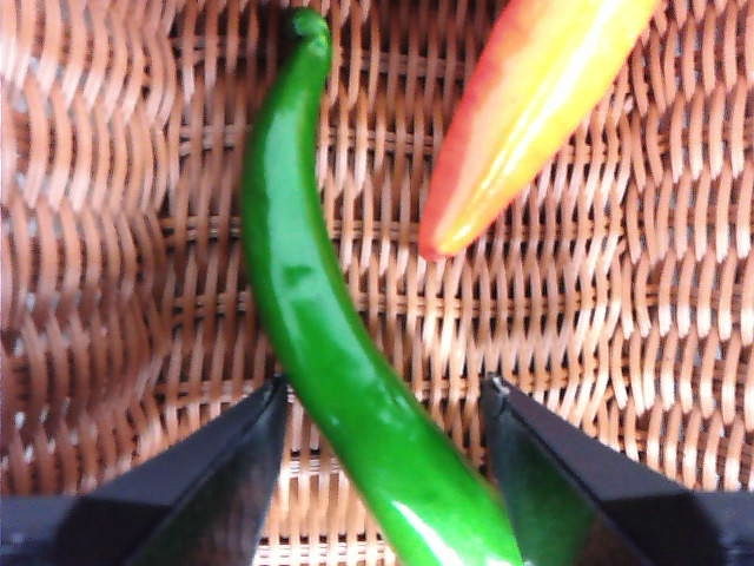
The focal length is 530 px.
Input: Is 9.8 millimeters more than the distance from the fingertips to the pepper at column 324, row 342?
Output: no
